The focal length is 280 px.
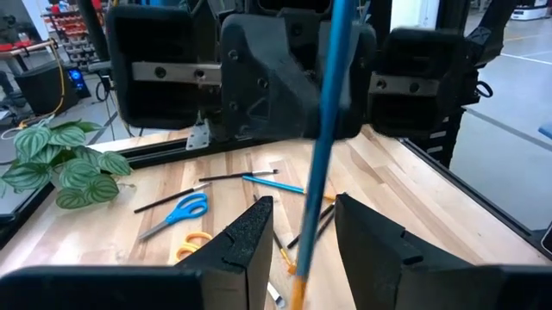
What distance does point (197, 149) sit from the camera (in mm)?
613

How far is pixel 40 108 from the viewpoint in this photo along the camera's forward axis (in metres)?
3.54

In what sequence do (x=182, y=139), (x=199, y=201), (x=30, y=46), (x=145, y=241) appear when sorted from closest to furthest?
(x=145, y=241) → (x=199, y=201) → (x=182, y=139) → (x=30, y=46)

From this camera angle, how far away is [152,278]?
0.114ft

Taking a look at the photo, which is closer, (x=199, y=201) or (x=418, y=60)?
(x=418, y=60)

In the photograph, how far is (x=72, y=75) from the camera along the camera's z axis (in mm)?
3763

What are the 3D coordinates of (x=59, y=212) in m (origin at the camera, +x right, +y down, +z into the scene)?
(-0.398, 0.099, 0.501)

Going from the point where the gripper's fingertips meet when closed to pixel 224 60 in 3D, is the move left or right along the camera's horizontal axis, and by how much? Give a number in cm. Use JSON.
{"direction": "left", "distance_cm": 3.5}

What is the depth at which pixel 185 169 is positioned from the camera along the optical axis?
58.3 cm

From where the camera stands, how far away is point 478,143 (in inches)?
81.38

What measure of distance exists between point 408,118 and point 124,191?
1.743 ft

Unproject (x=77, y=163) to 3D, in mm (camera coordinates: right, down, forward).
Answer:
(-353, 10, 485)

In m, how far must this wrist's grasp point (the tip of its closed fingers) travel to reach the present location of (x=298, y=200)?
0.35

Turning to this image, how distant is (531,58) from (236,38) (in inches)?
188.34

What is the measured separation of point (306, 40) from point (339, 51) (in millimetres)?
91

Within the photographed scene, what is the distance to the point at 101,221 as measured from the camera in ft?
1.53

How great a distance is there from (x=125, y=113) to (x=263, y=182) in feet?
1.21

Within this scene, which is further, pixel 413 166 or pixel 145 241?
pixel 413 166

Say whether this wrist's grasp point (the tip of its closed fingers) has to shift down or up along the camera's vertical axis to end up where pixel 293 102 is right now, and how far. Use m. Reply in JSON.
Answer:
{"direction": "up", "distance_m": 0.036}

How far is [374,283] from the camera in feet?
0.24

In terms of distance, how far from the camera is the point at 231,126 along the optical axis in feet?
0.47

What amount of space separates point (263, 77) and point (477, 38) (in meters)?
0.71

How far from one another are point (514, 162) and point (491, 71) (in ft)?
6.90

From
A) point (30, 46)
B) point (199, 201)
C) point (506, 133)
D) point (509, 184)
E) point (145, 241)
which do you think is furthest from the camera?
point (30, 46)

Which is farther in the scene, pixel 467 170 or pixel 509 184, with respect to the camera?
pixel 467 170

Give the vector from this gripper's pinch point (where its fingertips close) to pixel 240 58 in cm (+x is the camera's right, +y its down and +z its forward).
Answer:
(-2.8, -6.5, 2.0)

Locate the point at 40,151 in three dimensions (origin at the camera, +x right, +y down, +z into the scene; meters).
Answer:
(-0.410, -0.010, 0.475)
